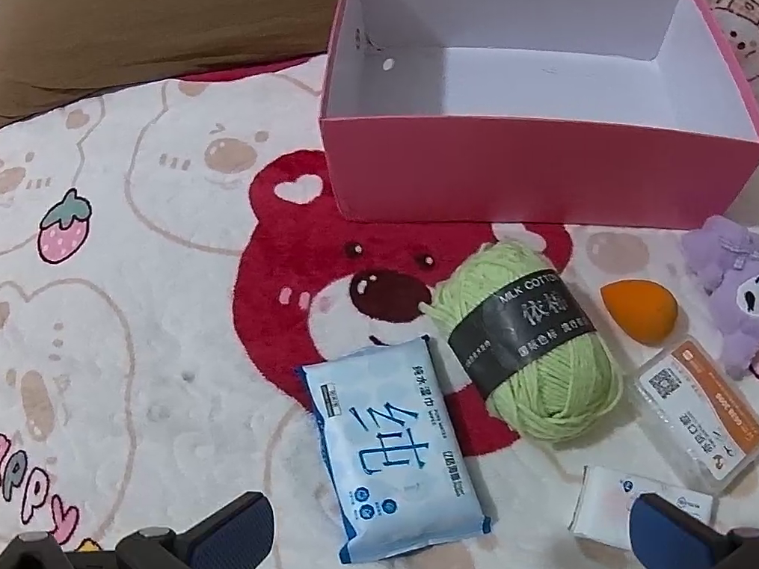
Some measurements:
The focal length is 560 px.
Which item is narrower across in real life, the blue wipes pack or the orange makeup sponge?
(1) the orange makeup sponge
(2) the blue wipes pack
1
As the image shows it, is the orange makeup sponge left or right of the blue wipes pack?
(1) left
(2) right
2
does moving the pink box near x=491, y=87 to the green yarn ball mean bringing it closer to the camera or farther from the camera?
(1) farther
(2) closer
2
The blue wipes pack is fixed in place; which horizontal direction should the green yarn ball be shifted to reach it?
(1) left
(2) right
1
The pink box near x=491, y=87 doesn't move. Which way, right or left, does the orange makeup sponge need to travel in the image to reach it?
(1) right
(2) left
2
Moving the pink box near x=491, y=87 toward the green yarn ball: up or down, as seen in the picture?
(1) down
(2) up
1
